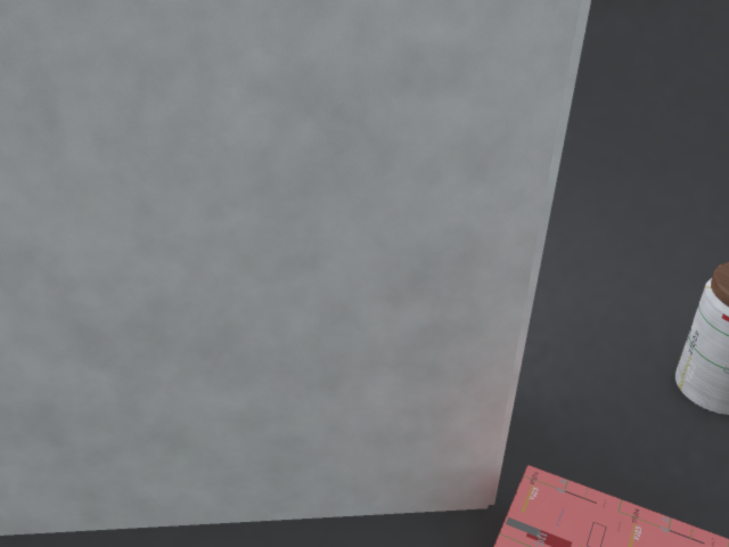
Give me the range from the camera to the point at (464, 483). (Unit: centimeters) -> about 65.3 cm
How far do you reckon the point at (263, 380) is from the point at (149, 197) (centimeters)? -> about 16.5 cm
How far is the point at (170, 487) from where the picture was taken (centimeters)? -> about 62.4 cm
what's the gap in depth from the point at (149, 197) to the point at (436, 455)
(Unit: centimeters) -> about 15.5 cm
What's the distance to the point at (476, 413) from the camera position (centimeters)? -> about 60.5 cm
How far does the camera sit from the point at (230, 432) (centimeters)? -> about 59.5 cm
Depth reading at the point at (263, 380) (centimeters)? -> about 56.7 cm
